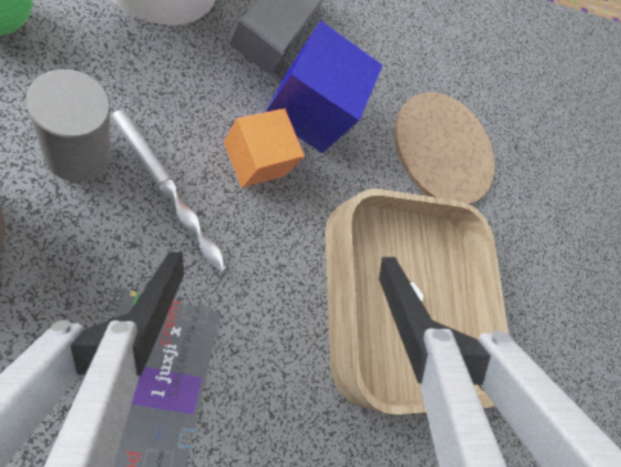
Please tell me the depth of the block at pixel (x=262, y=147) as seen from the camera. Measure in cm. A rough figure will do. The depth is 22 cm.
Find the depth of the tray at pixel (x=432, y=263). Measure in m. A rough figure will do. Close to 0.28 m.
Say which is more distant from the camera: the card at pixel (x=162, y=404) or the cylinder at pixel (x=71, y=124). The card is further.
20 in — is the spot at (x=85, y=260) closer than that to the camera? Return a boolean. True
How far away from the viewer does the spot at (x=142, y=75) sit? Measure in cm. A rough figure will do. Estimated at 23 cm.
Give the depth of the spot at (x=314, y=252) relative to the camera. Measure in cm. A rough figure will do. Approximately 25 cm.
